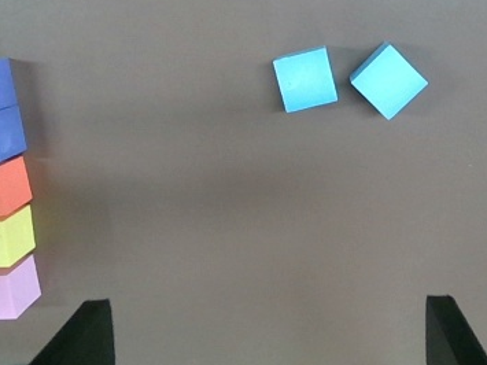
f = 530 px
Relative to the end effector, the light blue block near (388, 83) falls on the right.
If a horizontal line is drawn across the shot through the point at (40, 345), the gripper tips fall above it.
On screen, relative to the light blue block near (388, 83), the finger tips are lower.
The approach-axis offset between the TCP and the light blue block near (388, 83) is 428 mm.
